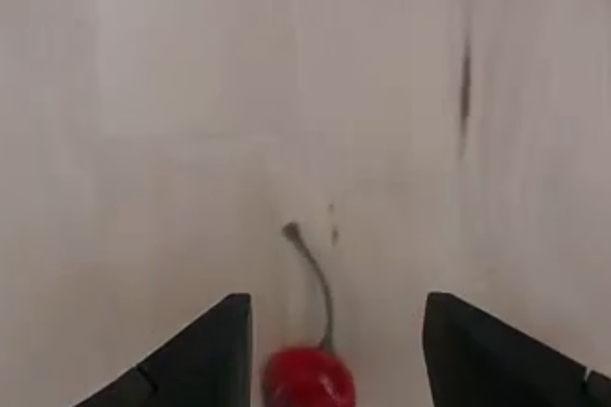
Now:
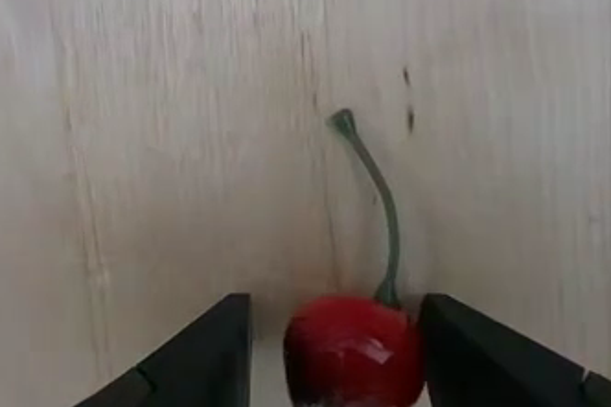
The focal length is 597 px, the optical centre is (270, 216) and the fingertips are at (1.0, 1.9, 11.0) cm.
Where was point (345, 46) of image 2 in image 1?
[293, 186]
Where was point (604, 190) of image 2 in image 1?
[463, 285]
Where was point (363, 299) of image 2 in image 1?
[312, 348]
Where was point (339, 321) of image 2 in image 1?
[296, 363]
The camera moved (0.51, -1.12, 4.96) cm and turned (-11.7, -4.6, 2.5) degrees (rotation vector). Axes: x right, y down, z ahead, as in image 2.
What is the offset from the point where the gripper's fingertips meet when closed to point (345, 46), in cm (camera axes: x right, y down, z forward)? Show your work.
Match in image 1: (293, 186)
Lens distortion: small
Corrected for the turn = (293, 186) rotated by (11.7, 4.6, -2.5) degrees = (339, 58)
Disparity in y = 58 - 46 = 12 px
Pixels from centre = 58 - 216 = -158 px
Depth = (focal length * move down - pixels from centre * move ahead) / disparity = (597 * (-1.12) - (-158) * 4.96) / 12 = (-668.64 - (-783.68)) / 12 = 115.04 / 12 = 9.6 cm
Right of the camera = (x - centre x) * depth / focal length = (345 - 270) * 9.6 / 597 = 1.2 cm
Down from the camera = (y - centre y) * depth / focal length = (46 - 216) * 9.6 / 597 = -2.7 cm
Offset = (right, down, depth) - fingertips = (1.2, -2.7, 9.6) - (1.0, 1.9, 11.0) = (0.2, -4.6, -1.4) cm
Would the fingertips close on that exact spot? no
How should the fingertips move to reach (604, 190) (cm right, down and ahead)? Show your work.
Match in image 1: (463, 285)
Lens distortion: small
Corrected for the turn = (463, 285) rotated by (11.7, 4.6, -2.5) degrees = (518, 153)
Disparity in x = 518 - 604 = -86 px
Pixels from centre = 518 - 270 = 248 px
Depth = (focal length * move right - pixels from centre * move ahead) / disparity = (597 * 0.51 - 248 * 4.96) / (-86) = (304.47 - 1230.08) / (-86) = -925.61 / (-86) = 10.8 cm
Right of the camera = (x - centre x) * depth / focal length = (604 - 270) * 10.8 / 597 = 6.0 cm
Down from the camera = (y - centre y) * depth / focal length = (190 - 216) * 10.8 / 597 = -0.5 cm
Offset = (right, down, depth) - fingertips = (6.0, -0.5, 10.8) - (1.0, 1.9, 11.0) = (5.0, -2.4, -0.2) cm
Would the fingertips close on that exact spot? no
